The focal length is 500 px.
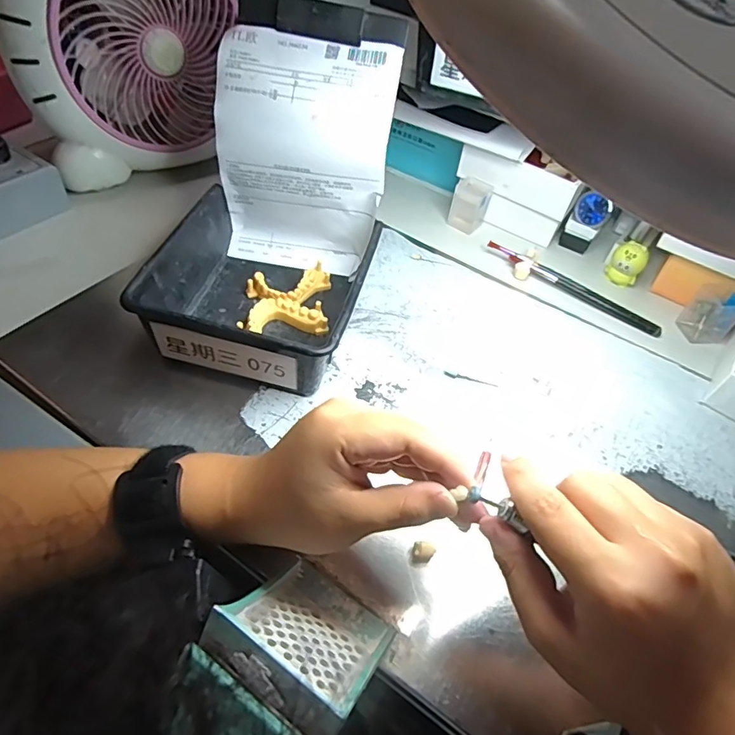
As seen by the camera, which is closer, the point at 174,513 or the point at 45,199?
the point at 174,513

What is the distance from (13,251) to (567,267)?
56.2cm

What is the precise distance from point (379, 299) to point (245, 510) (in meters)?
0.277

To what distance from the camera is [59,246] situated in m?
0.510

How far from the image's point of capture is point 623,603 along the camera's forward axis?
19.7 cm

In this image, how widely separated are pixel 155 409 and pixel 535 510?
11.29 inches

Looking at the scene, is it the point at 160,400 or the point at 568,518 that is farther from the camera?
the point at 160,400

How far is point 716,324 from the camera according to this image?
1.634 feet

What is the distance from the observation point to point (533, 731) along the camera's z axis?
0.909ft

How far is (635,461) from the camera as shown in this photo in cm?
39.6

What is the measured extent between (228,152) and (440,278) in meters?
0.235

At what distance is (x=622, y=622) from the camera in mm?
197

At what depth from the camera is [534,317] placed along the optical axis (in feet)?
1.638

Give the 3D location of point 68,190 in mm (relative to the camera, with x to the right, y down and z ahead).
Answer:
(-315, -187, 531)

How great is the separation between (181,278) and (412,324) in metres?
0.209

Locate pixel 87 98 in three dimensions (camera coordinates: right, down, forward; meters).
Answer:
(-0.275, -0.265, 0.496)

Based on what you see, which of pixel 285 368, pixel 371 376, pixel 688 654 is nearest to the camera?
pixel 688 654

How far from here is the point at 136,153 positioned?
55.8 cm

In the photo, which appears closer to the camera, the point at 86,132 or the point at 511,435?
the point at 511,435

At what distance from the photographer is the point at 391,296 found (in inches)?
19.56

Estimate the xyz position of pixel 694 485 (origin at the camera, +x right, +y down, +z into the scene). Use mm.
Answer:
(251, 90, 388)

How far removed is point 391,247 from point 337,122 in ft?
0.522

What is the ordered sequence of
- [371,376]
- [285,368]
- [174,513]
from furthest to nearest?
[371,376] > [285,368] > [174,513]
